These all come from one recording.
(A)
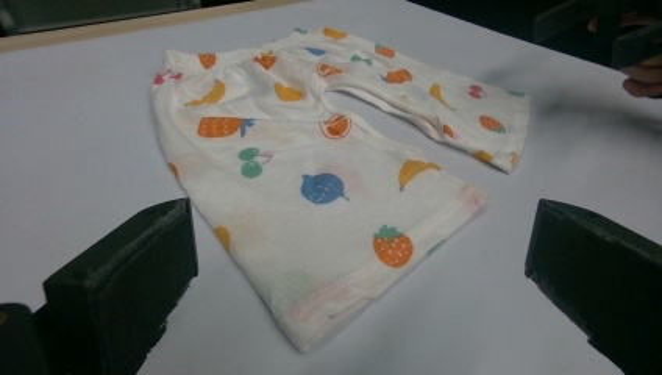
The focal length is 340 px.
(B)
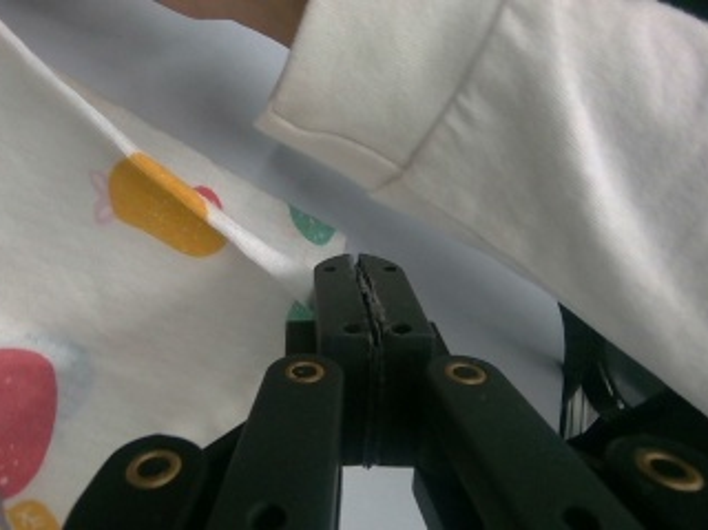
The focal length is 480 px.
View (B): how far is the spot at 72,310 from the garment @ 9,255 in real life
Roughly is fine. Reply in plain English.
Taking depth into account, the garment @ 9,255 and the spot at 72,310 are 2 cm apart.
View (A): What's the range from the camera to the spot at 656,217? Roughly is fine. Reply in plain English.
Seen from the camera, the spot at 656,217 lies at a depth of 25 cm.
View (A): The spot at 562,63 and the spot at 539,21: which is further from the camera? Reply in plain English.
Between the spot at 562,63 and the spot at 539,21, the one lying at greater depth is the spot at 562,63.
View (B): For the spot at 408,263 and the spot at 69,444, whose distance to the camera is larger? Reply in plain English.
Checking the spot at 408,263 against the spot at 69,444, the farther from the camera turns out to be the spot at 408,263.
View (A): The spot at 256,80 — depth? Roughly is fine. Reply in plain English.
Seen from the camera, the spot at 256,80 lies at a depth of 31 cm.
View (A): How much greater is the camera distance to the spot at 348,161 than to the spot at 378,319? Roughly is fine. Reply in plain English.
The difference in camera distance, the spot at 348,161 minus the spot at 378,319, is 8 cm.
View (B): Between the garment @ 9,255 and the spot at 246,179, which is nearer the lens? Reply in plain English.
In the comparison between the spot at 246,179 and the garment @ 9,255, the closer to the camera is the garment @ 9,255.
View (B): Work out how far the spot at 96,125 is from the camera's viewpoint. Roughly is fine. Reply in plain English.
From the lens, the spot at 96,125 is about 15 cm away.
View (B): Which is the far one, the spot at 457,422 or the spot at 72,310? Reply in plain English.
Between the spot at 457,422 and the spot at 72,310, the object deeper in the scene is the spot at 72,310.
